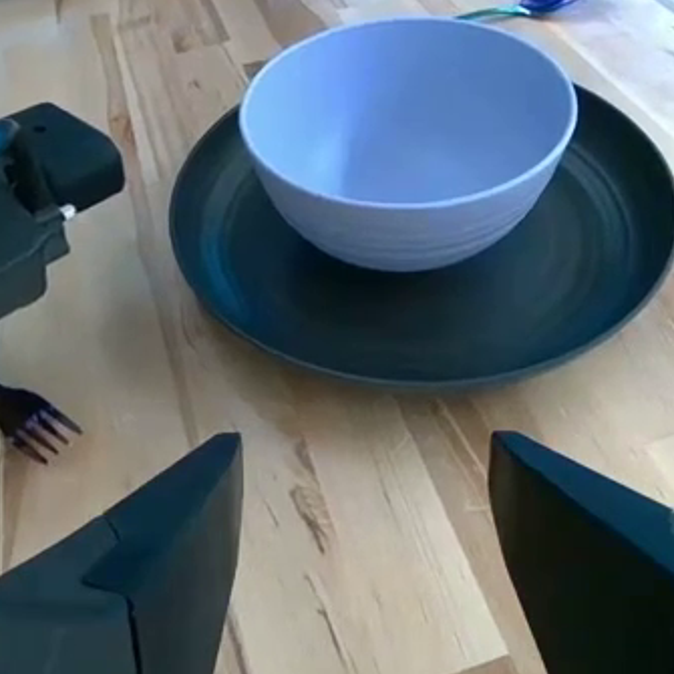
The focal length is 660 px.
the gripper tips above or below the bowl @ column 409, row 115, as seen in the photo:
below
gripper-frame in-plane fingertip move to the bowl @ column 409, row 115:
right 4.2 centimetres, up 4.9 centimetres
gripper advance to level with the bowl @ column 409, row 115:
29.0 centimetres
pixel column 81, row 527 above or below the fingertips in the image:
below
